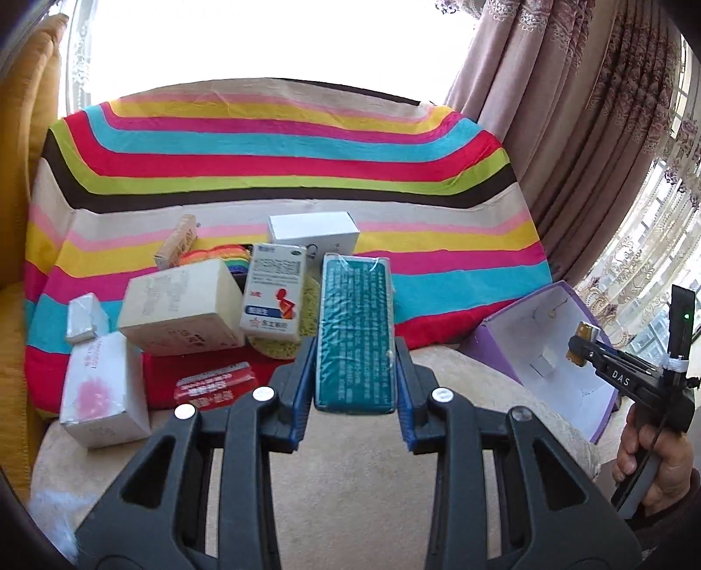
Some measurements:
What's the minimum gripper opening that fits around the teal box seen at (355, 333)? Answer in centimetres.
2.9 cm
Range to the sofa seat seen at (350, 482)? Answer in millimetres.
118 mm
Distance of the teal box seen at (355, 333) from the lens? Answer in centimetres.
10.0 cm
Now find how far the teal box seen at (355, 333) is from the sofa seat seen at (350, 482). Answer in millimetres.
97 mm
